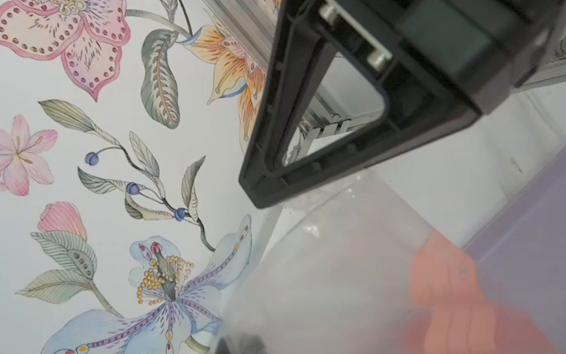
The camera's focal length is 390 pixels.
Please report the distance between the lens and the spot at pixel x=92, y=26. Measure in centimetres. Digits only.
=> 36.5
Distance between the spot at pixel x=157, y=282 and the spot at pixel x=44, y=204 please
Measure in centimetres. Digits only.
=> 12.7
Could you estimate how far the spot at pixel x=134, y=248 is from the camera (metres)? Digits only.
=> 0.376
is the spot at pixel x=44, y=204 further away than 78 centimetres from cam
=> nope
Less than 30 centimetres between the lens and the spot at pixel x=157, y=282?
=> nope
